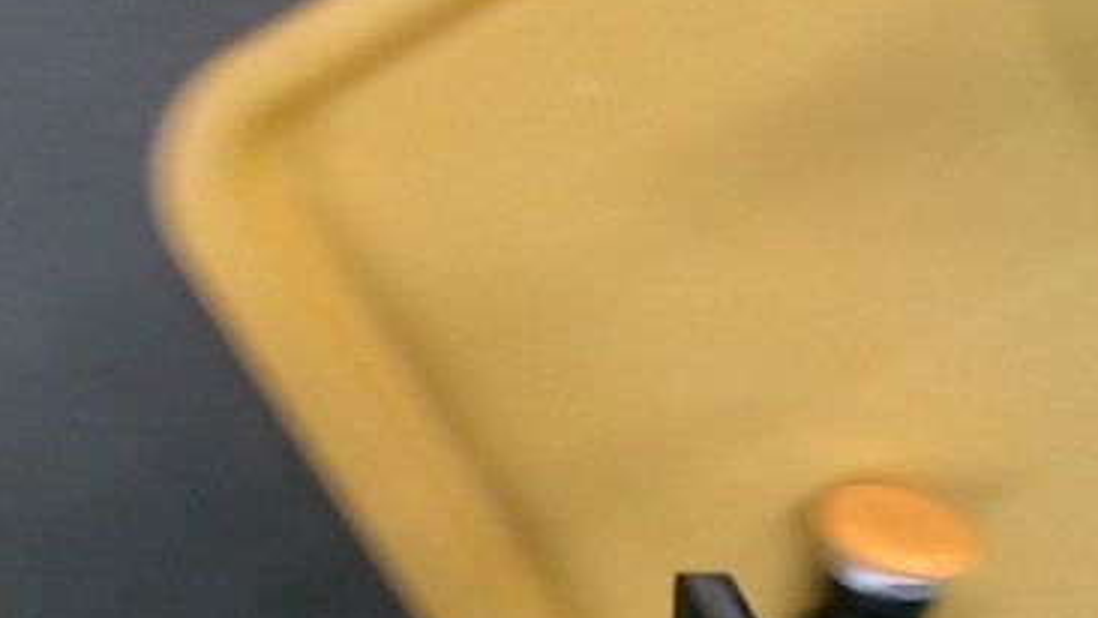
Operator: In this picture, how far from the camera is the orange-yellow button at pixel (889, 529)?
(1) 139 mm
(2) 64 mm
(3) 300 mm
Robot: 3
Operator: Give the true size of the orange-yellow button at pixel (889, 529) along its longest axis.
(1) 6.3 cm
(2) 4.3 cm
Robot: 2
